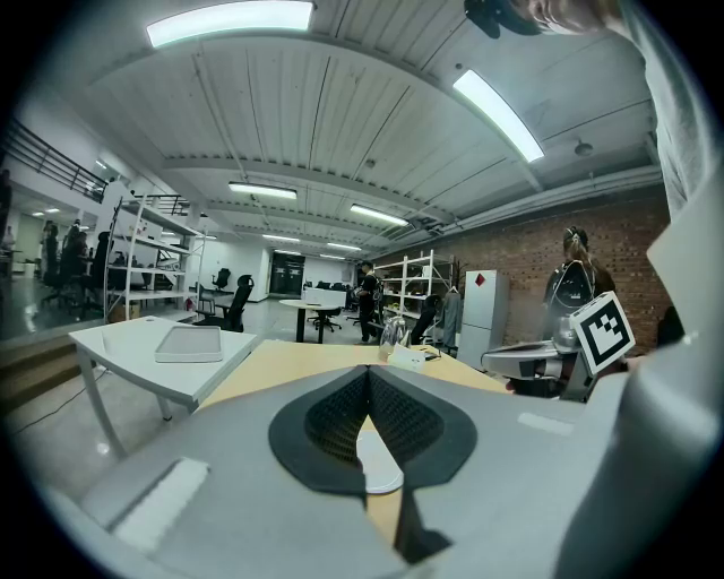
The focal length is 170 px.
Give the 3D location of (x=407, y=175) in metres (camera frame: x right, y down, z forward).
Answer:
(0.682, -1.714, 2.366)

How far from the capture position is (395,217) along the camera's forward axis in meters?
3.127

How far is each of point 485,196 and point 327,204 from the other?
3.186 metres

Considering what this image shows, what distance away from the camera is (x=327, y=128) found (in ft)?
5.105

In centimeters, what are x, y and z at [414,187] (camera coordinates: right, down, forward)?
(86.5, -168.7, 264.0)

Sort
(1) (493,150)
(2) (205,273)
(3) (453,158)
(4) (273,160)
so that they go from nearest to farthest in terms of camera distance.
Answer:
(1) (493,150) → (3) (453,158) → (4) (273,160) → (2) (205,273)

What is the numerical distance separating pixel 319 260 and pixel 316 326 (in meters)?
2.173

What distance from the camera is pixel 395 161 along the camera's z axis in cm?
208.0

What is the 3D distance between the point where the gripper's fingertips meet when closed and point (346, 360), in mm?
690

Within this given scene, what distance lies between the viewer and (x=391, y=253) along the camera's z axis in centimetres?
533.9

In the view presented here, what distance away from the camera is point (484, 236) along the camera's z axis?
2785 mm

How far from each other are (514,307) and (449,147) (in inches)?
97.64

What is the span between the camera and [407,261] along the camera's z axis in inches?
160.65

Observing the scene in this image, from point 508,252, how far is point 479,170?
55.58 inches

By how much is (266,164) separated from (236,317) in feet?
7.462

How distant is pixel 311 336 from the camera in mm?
3264

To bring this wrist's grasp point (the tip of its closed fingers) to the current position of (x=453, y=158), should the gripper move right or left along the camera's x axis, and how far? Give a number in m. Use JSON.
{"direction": "right", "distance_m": 1.183}

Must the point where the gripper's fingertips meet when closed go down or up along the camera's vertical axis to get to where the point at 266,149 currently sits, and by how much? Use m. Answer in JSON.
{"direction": "up", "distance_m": 1.969}

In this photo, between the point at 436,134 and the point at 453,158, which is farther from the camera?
the point at 453,158

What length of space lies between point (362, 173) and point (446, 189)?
144.9 centimetres

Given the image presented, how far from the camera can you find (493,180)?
200.5 centimetres

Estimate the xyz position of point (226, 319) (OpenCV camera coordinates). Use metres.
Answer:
(-1.617, 0.405, 1.676)

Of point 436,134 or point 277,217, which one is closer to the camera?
point 436,134

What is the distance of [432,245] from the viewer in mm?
4183

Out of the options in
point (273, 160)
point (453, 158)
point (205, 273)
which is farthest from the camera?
point (205, 273)

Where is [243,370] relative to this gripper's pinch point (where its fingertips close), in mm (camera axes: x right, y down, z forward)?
(-432, 248, 383)

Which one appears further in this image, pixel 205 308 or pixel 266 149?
pixel 205 308
